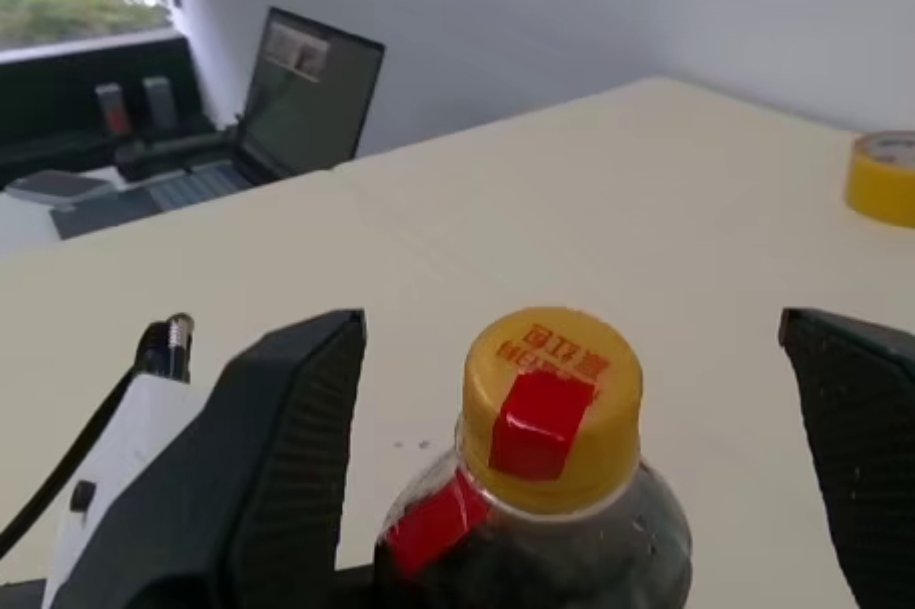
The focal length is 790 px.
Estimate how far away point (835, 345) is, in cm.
9.0
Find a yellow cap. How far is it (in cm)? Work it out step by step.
Position in the image: (553, 383)
Opposite edges: (545, 514), (557, 308)
Apparent span = √((557 − 545)² + (514 − 308)²) = 206 px
Physical span ≈ 3.1 cm
Distance from the camera = focal length × physical span ÷ apparent span = 790 × 3.1 ÷ 206 = 11.9 cm
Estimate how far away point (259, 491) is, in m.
0.06
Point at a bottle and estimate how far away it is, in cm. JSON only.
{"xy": [531, 559], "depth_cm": 12.3}
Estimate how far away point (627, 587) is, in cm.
12.9
